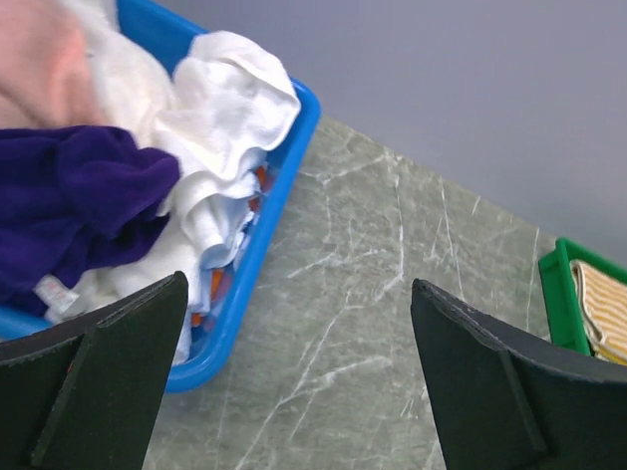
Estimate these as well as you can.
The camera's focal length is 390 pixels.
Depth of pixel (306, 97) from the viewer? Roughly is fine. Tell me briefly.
The camera is 49 centimeters from pixel (306, 97).

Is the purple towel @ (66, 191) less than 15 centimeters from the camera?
no

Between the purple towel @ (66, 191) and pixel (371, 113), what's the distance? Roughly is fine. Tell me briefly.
52 centimeters

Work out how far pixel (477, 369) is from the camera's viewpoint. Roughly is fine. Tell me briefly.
Depth: 9 centimeters.

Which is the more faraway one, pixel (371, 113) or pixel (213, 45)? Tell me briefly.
That's pixel (371, 113).

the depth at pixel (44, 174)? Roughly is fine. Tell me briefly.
I'd say 27 centimeters.

